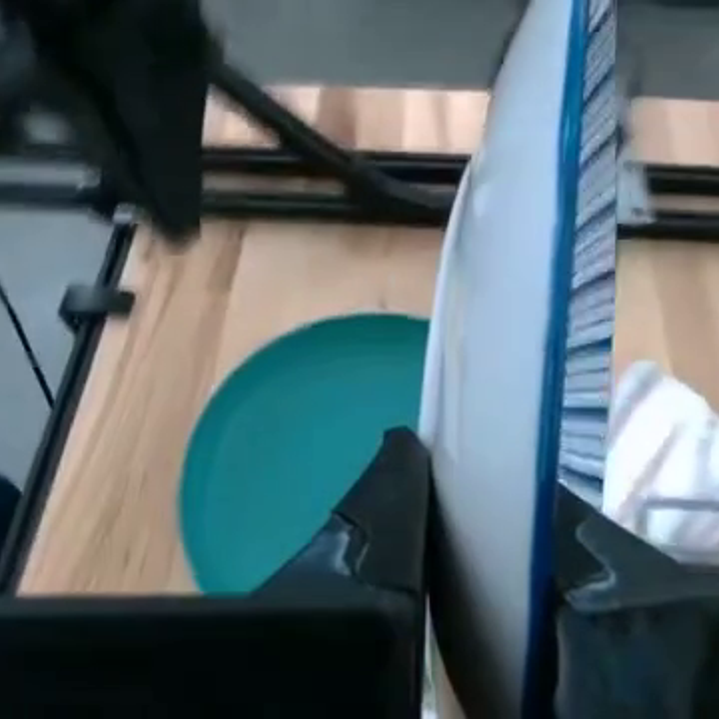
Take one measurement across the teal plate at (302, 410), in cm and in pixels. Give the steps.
Real span ≈ 21.6 cm
Edge pixels: (186, 548), (399, 315)
Span in the image = √((399 − 186)² + (548 − 315)²) = 316 px
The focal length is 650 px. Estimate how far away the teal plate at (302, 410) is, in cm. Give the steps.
Depth = focal length × real span / span in the image = 650 × 21.6 / 316 = 44.4 cm
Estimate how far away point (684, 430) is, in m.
0.431
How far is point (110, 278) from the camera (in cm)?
54.8
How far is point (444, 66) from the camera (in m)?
1.988
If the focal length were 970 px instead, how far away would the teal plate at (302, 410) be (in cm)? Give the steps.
Depth = focal length × real span / span in the image = 970 × 21.6 / 316 = 66.3 cm
